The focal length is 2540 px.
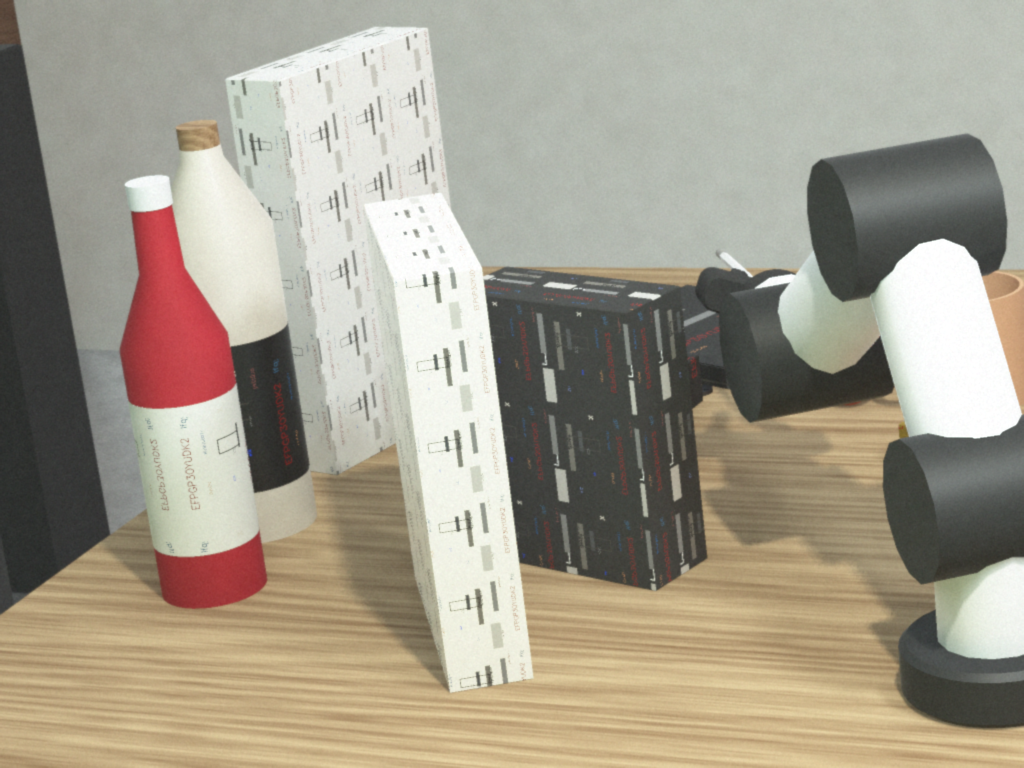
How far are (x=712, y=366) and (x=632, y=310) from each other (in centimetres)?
45.0

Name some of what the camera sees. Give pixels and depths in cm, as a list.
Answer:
- box (314, 193): 195.8 cm

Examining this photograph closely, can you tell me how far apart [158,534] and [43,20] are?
3474 mm

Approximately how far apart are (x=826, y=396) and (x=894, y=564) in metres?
0.139

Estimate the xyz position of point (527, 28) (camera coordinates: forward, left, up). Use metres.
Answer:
(4.624, -0.028, 0.647)

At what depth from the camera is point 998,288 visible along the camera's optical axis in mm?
2013

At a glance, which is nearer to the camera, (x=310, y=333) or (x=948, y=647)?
(x=948, y=647)

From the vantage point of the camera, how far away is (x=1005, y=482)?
144.6 centimetres

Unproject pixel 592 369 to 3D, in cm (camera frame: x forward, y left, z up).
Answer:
(169.5, -5.4, 1.0)

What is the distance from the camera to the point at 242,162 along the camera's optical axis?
196.3 centimetres

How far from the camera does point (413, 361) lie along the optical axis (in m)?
1.539

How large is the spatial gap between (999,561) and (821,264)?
21.8 centimetres

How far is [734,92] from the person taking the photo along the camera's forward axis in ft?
14.732

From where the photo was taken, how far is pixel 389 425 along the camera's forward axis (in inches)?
81.11

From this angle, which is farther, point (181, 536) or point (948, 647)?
point (181, 536)

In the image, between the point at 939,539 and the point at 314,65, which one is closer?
the point at 939,539

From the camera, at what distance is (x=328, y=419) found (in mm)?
1999

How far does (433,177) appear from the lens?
2.074 m
